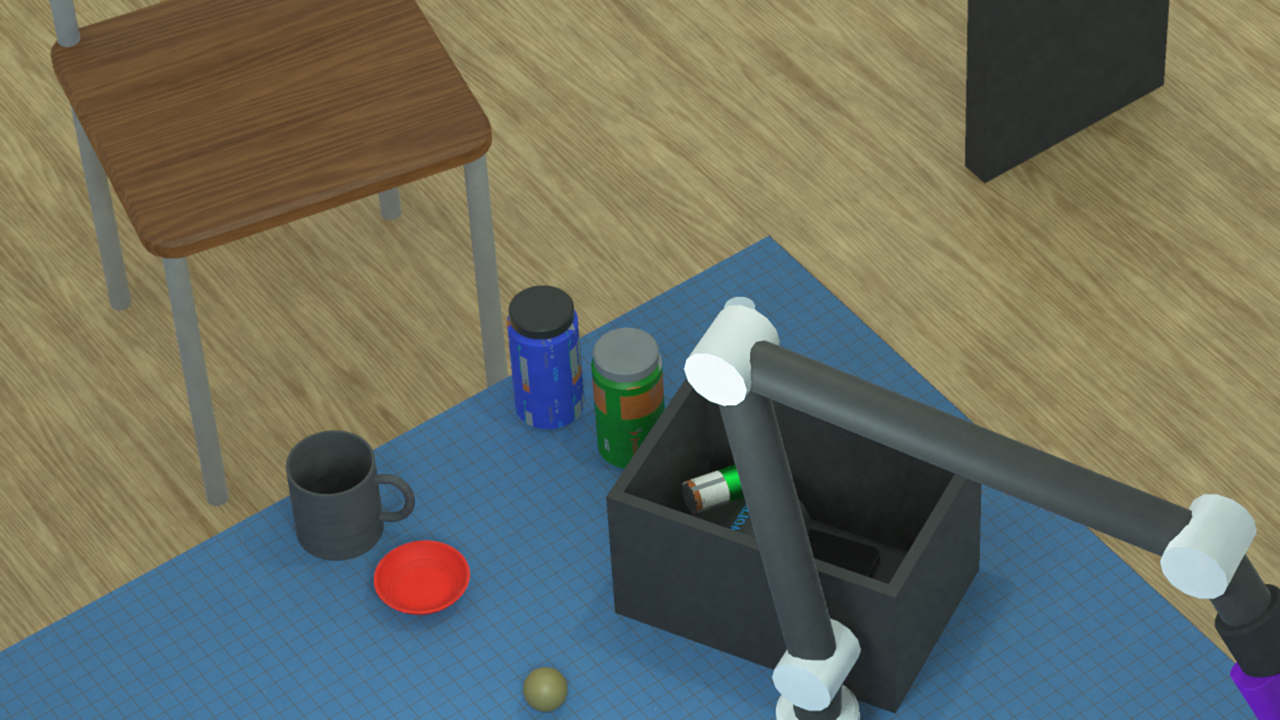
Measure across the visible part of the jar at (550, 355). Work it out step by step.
True span ≈ 7.0 cm
Opposite edges: (510, 360), (580, 353)
Span in the image = sqrt((580 - 510)^2 + (360 - 353)^2) = 70 px
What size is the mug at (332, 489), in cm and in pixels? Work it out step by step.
True span ≈ 12.5 cm
Opposite edges: (294, 446), (377, 540)
Span in the image = sqrt((377 - 294)^2 + (540 - 446)^2) = 125 px
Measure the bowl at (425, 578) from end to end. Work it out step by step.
True span ≈ 9.2 cm
Opposite edges: (374, 578), (468, 578)
Span in the image = 468 - 374 = 94 px
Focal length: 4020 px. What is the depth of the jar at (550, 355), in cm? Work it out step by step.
Depth = focal length * true span / span in the image = 4020 * 7.0 / 70 = 402.0 cm
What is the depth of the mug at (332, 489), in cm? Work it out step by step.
Depth = focal length * true span / span in the image = 4020 * 12.5 / 125 = 402.0 cm
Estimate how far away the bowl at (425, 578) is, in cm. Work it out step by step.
Depth = focal length * true span / span in the image = 4020 * 9.2 / 94 = 393.4 cm
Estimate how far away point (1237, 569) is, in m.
3.356
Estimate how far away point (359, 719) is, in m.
3.852
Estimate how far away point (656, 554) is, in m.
3.832
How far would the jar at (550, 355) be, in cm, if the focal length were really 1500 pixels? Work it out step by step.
Depth = focal length * true span / span in the image = 1500 * 7.0 / 70 = 150.0 cm
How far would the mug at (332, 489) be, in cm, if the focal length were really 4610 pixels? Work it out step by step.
Depth = focal length * true span / span in the image = 4610 * 12.5 / 125 = 461.0 cm
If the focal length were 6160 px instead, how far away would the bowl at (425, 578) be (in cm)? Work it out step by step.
Depth = focal length * true span / span in the image = 6160 * 9.2 / 94 = 602.9 cm
